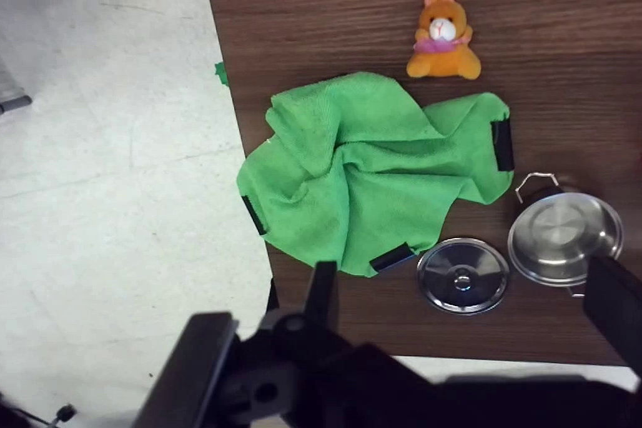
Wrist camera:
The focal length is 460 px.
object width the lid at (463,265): 9.6 cm.
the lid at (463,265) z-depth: 48.2 cm.
